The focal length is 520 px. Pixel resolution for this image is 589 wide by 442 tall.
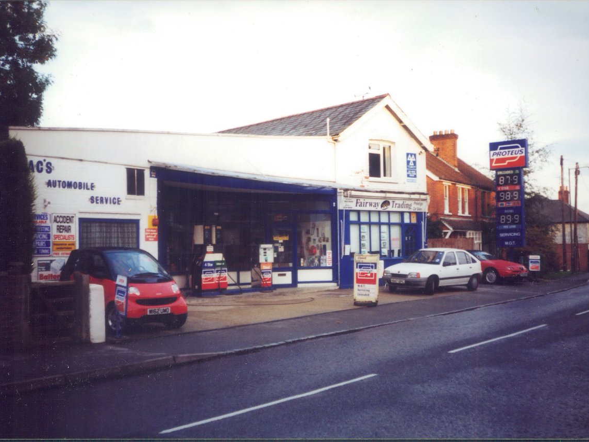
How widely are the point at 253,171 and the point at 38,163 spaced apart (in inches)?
295

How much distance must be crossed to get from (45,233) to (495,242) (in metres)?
25.8

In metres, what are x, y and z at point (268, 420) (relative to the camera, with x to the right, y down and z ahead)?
(-0.28, 2.17, 5.67)

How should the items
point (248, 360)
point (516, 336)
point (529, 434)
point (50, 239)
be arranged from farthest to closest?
1. point (50, 239)
2. point (516, 336)
3. point (248, 360)
4. point (529, 434)

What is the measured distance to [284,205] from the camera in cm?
1923

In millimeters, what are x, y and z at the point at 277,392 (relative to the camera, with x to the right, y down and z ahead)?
(-226, 2238, 6785)

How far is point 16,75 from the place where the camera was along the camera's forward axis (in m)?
15.8

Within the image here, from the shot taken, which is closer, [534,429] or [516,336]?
[534,429]

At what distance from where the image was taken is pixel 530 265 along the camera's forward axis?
27.2 metres

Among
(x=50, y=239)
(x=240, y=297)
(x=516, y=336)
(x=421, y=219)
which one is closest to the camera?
(x=516, y=336)

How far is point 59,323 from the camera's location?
9.71 m

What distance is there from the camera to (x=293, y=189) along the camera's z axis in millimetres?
17828

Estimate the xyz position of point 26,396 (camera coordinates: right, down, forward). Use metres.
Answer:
(-3.54, 2.31, 6.87)

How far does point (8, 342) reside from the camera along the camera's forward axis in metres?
8.99

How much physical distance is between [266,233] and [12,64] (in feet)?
31.6

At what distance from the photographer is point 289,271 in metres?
19.5

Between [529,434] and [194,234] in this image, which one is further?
[194,234]

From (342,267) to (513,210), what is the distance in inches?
420

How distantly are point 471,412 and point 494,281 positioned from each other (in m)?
20.3

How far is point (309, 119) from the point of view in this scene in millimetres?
24314

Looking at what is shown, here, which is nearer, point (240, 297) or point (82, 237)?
point (82, 237)

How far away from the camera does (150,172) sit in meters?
15.0

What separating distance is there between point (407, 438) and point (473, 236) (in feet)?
103
